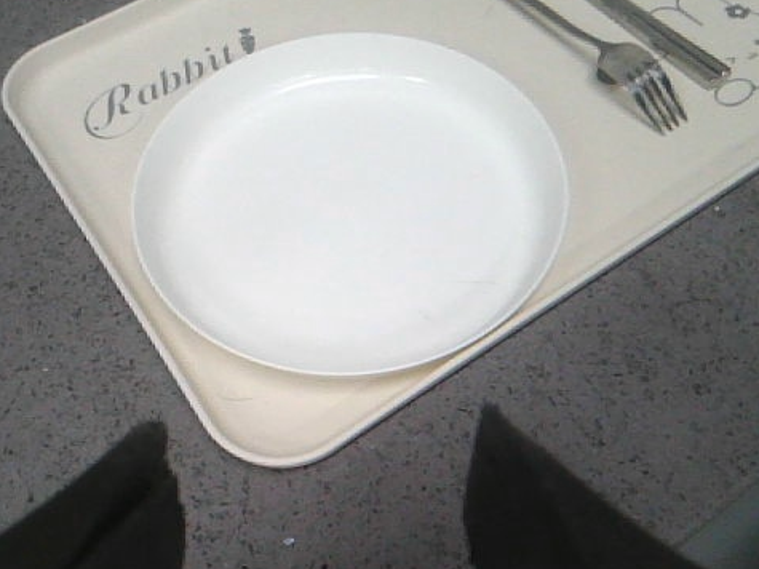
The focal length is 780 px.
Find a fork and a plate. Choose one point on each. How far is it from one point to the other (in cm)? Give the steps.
Fork: pixel (628, 66), depth ≈ 36.7 cm
Plate: pixel (352, 197), depth ≈ 35.2 cm
Difference in the image plane ≈ 14.3 cm
Depth difference = 36.7 − 35.2 = 1.5 cm
Total distance = √(difference in the image plane² + depth difference²) = √(14.3² + 1.5²) = 14.4 cm
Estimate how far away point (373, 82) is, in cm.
38.3
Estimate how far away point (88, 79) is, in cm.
40.7
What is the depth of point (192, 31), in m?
0.421
